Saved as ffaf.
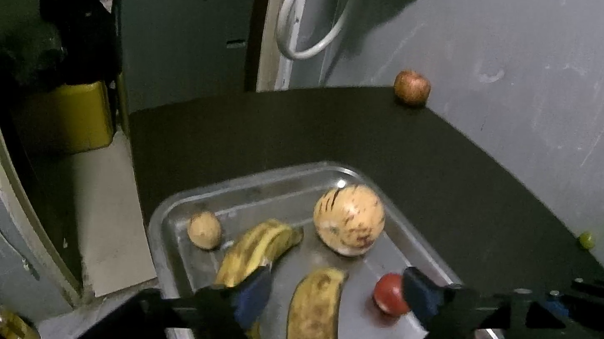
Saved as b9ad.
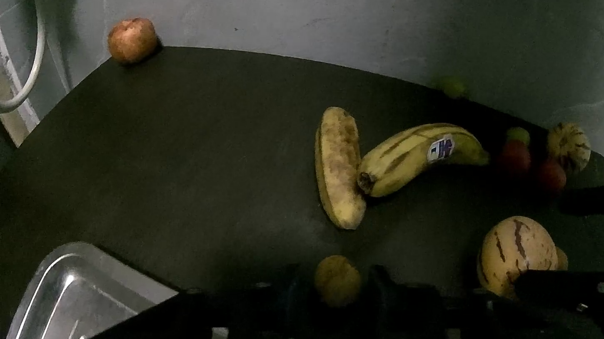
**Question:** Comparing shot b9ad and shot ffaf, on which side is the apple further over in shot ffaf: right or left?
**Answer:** right

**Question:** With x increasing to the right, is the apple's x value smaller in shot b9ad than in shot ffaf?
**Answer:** yes

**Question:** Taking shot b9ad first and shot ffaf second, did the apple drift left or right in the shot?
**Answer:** right

